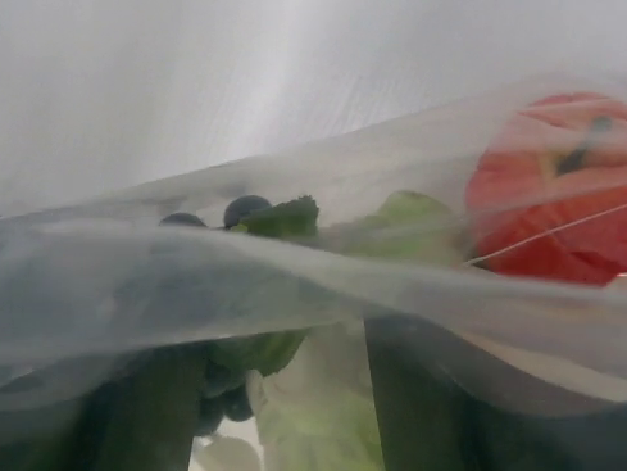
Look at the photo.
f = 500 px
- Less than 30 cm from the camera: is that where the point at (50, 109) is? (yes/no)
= No
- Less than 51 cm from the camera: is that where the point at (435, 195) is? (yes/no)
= Yes
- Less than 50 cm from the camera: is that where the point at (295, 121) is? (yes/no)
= Yes
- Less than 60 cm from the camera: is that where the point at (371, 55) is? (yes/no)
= Yes
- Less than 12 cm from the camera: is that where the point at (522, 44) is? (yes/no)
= No
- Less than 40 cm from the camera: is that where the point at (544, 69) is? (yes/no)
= Yes
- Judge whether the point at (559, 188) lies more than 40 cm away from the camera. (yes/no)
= No
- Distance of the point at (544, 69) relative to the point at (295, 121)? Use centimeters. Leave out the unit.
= 11.7
